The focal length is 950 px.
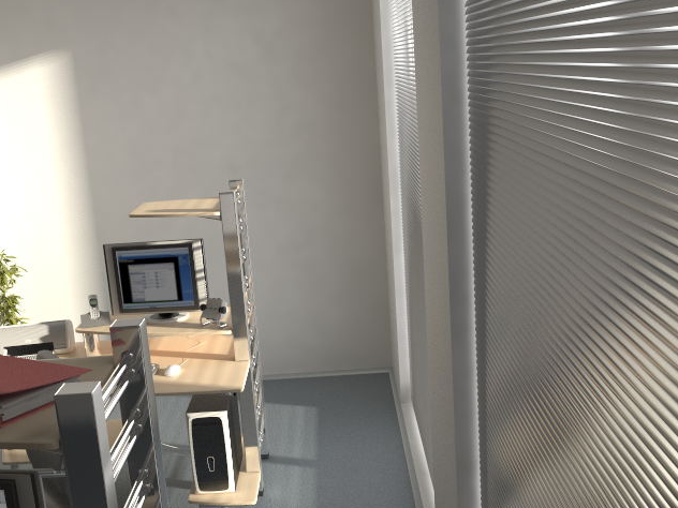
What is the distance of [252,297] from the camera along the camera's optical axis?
16.6ft

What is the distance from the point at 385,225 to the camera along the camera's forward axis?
6.30 m

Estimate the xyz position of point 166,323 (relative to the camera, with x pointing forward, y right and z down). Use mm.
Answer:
(4813, -881, 353)

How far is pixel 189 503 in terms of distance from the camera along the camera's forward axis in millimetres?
4471

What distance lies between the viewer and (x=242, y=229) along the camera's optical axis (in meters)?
4.98

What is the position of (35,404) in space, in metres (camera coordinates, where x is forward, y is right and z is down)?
(1.91, -0.62, 0.31)

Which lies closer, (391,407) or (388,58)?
(388,58)

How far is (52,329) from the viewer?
16.2ft

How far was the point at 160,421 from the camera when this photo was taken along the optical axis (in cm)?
591

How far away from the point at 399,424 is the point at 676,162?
4.64 metres

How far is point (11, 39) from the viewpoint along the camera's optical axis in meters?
6.13

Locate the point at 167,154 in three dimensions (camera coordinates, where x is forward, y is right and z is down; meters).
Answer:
(6.30, -1.13, -0.66)

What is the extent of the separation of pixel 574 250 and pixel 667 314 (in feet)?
1.40

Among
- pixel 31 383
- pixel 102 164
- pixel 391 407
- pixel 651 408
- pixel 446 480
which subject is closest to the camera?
pixel 651 408

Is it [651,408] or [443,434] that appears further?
[443,434]

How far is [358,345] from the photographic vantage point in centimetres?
657

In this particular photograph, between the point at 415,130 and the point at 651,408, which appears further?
the point at 415,130

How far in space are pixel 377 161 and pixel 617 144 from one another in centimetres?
503

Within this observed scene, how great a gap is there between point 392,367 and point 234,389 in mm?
2528

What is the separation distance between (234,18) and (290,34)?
37 centimetres

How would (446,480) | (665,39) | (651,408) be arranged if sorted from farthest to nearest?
(446,480), (651,408), (665,39)

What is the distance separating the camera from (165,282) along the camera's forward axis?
189 inches

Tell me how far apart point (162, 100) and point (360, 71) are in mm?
1300
